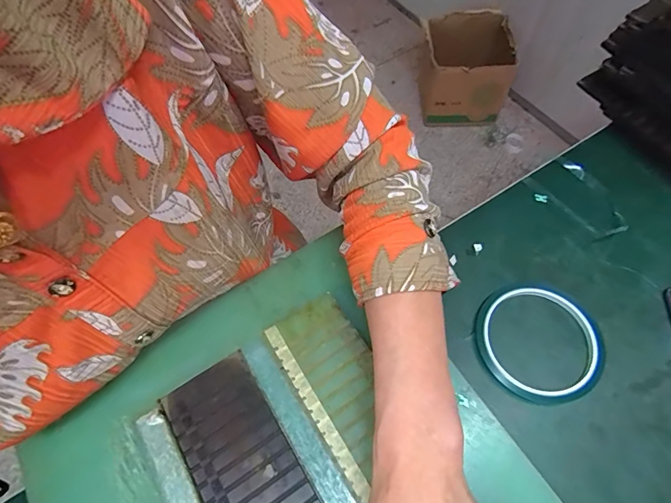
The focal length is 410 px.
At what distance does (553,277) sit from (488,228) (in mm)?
66

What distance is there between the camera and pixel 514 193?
1.259 feet

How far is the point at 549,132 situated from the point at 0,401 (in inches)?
57.56

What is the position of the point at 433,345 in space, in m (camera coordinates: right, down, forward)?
(0.060, 0.058, 0.251)

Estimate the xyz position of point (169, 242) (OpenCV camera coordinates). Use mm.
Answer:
(-98, -5, 241)

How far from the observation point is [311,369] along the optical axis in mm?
306

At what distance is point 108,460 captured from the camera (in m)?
0.29

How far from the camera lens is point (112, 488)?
0.919ft

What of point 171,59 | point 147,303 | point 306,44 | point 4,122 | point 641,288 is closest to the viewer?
point 4,122

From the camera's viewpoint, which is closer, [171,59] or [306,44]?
[171,59]

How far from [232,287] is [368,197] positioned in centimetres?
14.2

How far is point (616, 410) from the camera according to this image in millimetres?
290

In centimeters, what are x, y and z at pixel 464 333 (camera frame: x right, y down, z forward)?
(10.2, 6.5, 32.3)

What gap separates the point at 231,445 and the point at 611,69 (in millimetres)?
452

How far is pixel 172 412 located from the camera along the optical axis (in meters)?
0.30

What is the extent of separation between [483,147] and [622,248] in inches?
42.42

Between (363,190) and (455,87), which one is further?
(455,87)

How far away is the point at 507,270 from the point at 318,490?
0.733 ft

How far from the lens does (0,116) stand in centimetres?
14.5

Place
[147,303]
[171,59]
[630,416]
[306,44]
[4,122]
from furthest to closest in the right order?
[630,416]
[147,303]
[306,44]
[171,59]
[4,122]

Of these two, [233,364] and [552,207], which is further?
[552,207]

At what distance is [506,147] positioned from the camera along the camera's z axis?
130.3cm

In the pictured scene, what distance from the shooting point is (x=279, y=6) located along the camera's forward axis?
223mm
